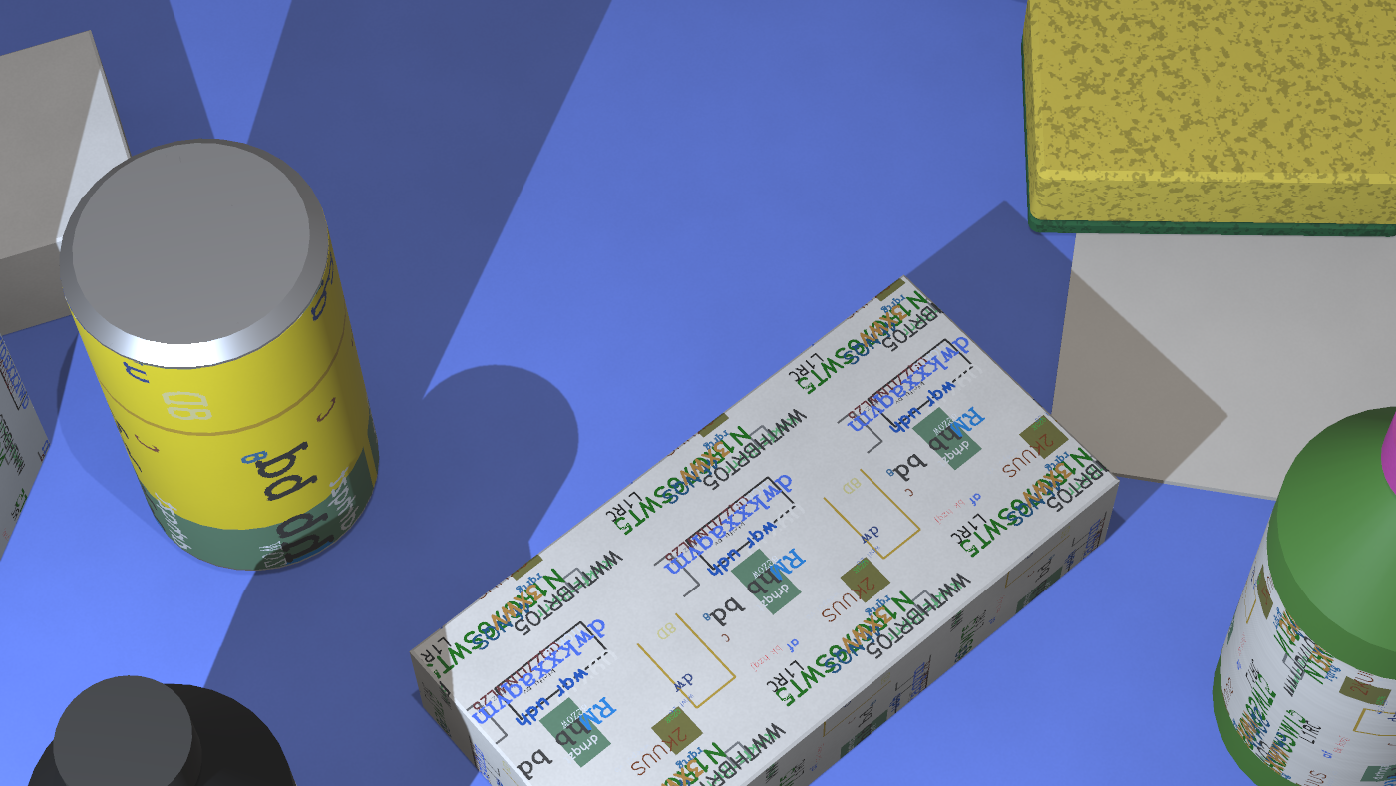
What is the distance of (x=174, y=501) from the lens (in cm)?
76.0

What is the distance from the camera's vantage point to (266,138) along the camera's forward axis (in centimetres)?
86.2

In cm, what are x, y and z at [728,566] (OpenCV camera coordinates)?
(0.8, 4.5, 74.8)

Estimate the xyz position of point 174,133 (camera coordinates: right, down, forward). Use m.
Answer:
(-0.158, -0.078, 0.863)

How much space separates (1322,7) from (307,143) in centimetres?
30.3

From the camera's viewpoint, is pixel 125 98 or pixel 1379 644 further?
pixel 125 98

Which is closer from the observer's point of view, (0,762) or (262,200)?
(262,200)

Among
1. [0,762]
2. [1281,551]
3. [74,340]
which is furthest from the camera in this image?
[74,340]

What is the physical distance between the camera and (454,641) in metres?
0.74

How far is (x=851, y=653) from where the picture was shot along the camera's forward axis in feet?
2.42

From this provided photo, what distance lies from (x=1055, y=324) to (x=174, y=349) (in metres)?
0.27

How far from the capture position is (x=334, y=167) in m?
0.86

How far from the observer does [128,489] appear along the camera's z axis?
80.5 cm

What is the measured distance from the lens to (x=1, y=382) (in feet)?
2.51

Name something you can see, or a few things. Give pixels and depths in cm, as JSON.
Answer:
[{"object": "box", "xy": [777, 572], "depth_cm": 74.7}]

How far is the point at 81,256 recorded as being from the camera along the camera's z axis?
2.292 feet

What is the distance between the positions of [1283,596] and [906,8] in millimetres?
271

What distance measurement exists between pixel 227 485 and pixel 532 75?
19.0cm
